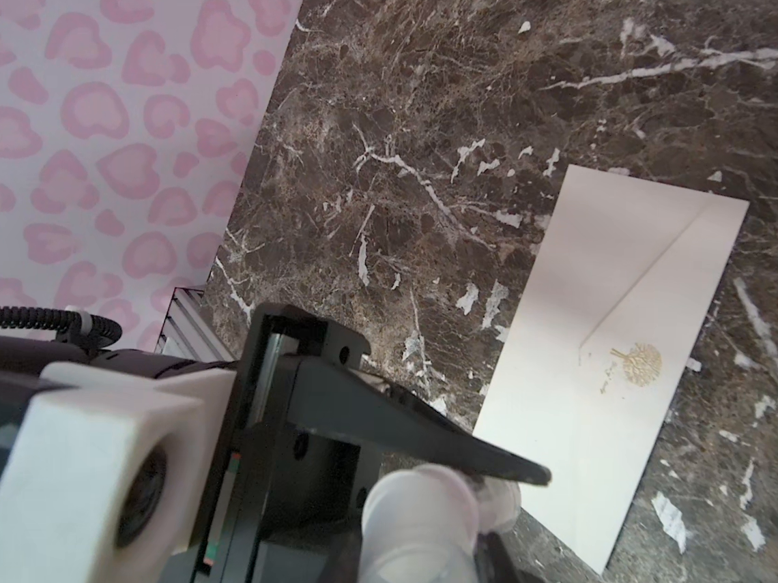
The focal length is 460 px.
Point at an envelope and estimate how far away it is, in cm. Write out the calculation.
Location: (613, 301)
Edge pixels: (530, 515), (660, 183)
Size in pixels = sqrt((660 - 530)^2 + (515 - 183)^2) = 357 px
True size: about 21.9 cm
Depth = focal length * true size / size in pixels = 460 * 21.9 / 357 = 28.2 cm
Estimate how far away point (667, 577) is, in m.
0.254
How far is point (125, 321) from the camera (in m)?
0.683
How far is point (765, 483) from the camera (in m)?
0.234
